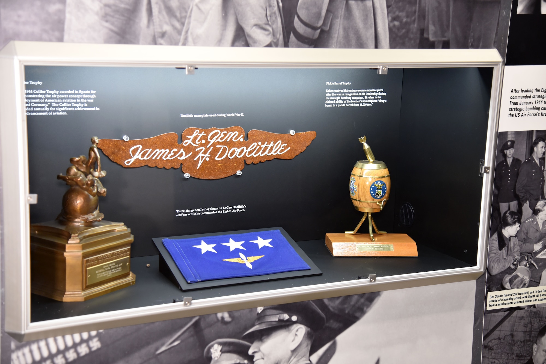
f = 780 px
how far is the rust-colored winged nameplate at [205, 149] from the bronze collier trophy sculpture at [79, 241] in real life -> Around 46.7 cm.
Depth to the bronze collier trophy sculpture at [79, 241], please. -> Looks like 188.9 cm.
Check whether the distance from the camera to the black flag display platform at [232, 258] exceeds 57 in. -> Yep.
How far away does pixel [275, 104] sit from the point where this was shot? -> Close to 221.8 cm.
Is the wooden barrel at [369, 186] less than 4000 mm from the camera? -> Yep.
